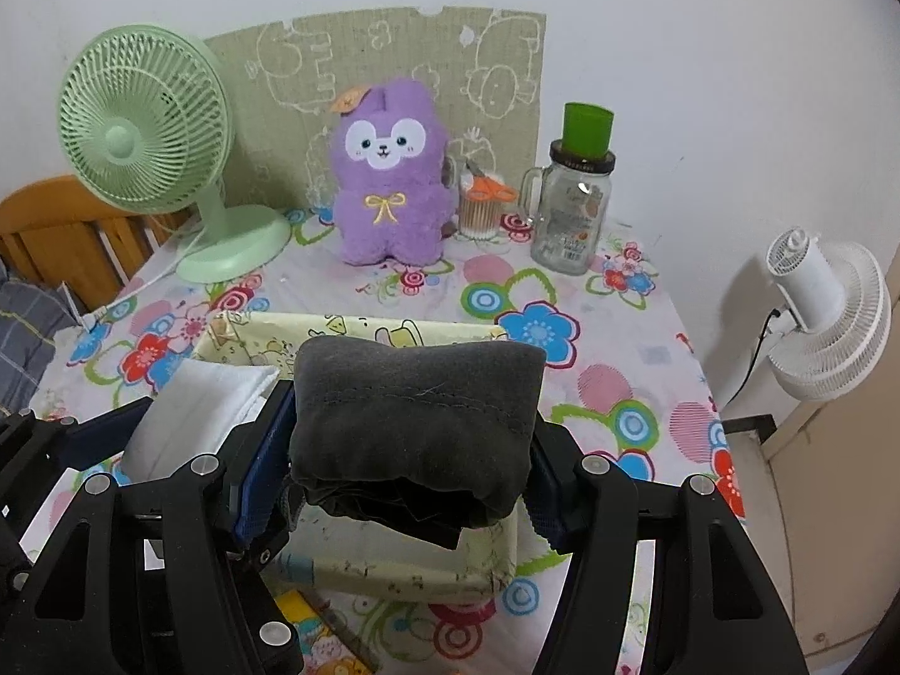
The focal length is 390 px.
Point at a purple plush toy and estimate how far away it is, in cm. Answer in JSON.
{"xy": [387, 175], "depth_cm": 39.9}
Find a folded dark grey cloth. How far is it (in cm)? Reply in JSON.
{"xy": [415, 412], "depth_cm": 8.5}
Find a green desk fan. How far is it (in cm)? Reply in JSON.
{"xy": [152, 143], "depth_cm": 28.7}
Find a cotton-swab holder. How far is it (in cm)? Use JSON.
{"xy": [481, 212], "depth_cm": 45.2}
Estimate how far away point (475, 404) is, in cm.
8.6
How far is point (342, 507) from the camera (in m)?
0.088
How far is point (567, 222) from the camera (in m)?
0.373
